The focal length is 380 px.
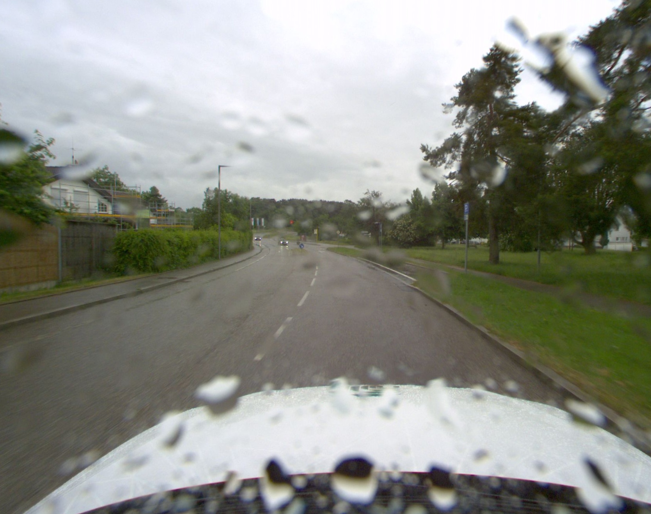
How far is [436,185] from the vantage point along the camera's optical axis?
4962 cm

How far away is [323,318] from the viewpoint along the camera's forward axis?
790 cm

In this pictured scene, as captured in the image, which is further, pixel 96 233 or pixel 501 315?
pixel 96 233

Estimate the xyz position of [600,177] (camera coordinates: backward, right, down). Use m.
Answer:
(-10.82, 8.58, -2.44)

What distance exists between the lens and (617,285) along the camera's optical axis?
10893 millimetres

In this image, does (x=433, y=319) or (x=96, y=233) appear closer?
(x=433, y=319)

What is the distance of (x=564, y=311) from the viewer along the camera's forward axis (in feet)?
23.4

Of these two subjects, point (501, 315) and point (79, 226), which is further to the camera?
point (79, 226)

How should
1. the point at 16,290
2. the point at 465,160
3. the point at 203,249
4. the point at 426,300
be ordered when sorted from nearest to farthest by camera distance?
the point at 426,300, the point at 16,290, the point at 465,160, the point at 203,249

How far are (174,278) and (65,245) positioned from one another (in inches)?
164

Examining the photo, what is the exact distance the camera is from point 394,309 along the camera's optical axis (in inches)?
335

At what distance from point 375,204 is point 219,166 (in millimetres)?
31490

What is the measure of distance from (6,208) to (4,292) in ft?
8.88

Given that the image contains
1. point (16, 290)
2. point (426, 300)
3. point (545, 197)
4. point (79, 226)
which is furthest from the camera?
point (79, 226)

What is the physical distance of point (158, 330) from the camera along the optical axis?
7324 millimetres

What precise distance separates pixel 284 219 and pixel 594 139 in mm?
39010

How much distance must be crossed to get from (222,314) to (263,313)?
3.01 ft

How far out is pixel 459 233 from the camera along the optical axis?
4792 cm

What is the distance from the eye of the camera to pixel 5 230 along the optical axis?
1297 centimetres

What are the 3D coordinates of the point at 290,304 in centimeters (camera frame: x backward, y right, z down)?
(-962, -80, 117)

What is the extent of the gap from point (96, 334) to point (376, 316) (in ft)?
16.9

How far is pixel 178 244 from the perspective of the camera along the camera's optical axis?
22.9 m

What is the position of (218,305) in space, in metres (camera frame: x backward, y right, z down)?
(-10.13, -2.68, 1.22)
